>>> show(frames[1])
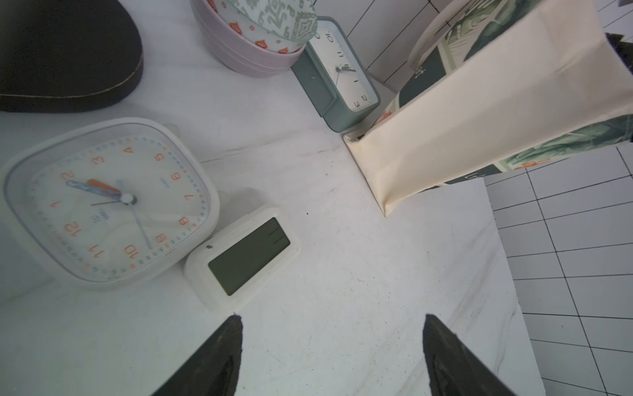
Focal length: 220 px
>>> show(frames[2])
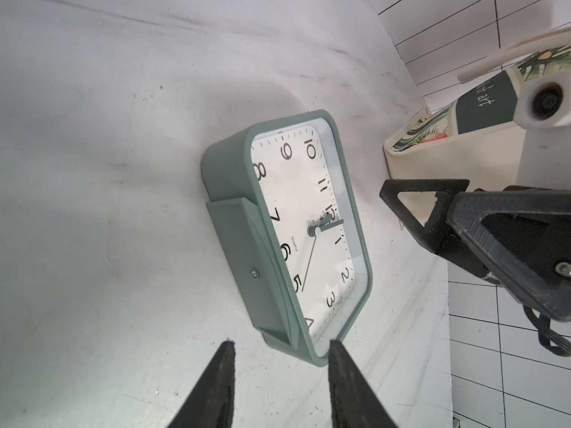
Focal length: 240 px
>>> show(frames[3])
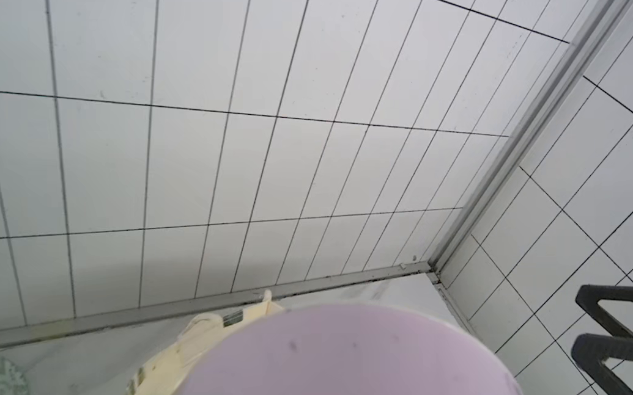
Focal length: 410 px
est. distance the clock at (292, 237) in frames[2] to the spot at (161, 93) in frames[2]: 4 inches
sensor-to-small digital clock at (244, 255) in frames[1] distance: 7 inches
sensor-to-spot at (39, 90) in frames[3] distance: 15 inches
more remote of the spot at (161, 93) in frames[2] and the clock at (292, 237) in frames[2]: the clock at (292, 237) in frames[2]
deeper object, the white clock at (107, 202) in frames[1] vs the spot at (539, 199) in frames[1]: the spot at (539, 199) in frames[1]
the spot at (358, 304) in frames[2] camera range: 8 inches
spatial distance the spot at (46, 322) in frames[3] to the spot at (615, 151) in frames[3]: 32 inches
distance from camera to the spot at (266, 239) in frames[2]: 5 inches
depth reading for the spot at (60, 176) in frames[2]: 4 inches
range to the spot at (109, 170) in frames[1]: 5 inches
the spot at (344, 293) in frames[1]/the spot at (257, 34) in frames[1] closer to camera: the spot at (257, 34) in frames[1]
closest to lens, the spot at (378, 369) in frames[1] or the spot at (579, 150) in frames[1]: the spot at (579, 150) in frames[1]
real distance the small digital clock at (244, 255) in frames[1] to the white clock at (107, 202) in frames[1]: 4 inches
